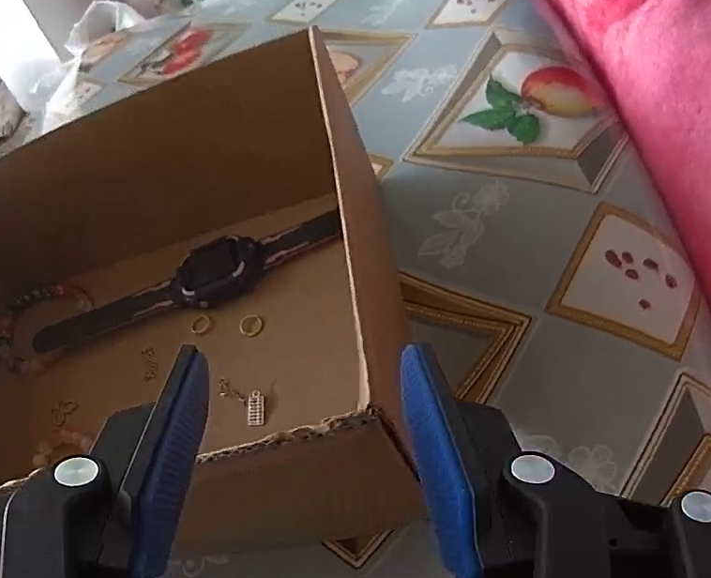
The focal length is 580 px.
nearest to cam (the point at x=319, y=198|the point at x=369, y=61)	The point at x=319, y=198
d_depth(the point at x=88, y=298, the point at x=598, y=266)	11.2cm
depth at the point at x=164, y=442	8.8cm
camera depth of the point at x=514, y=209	29.6cm
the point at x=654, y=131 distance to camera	29.8cm
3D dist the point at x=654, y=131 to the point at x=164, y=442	31.7cm
